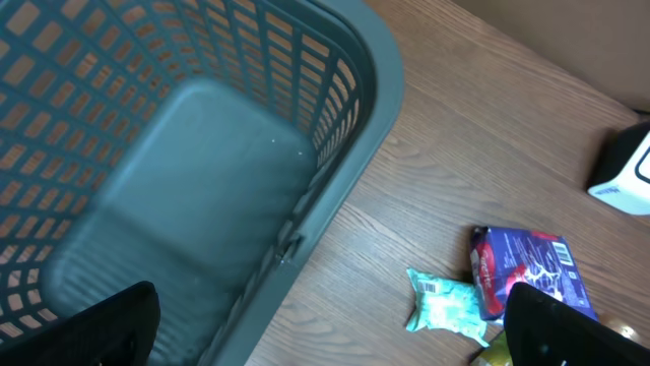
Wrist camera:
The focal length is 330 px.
pixel (537,59) depth from viewpoint: 540 mm
camera range to pixel (126,154): 454 mm
pixel (111,84) range from camera: 365 mm
pixel (143,60) depth: 382 mm
pixel (460,243) or pixel (350,180) farther away: pixel (460,243)
pixel (475,304) depth: 443 mm
3D dist pixel (126,154) to pixel (111,84): 118 mm
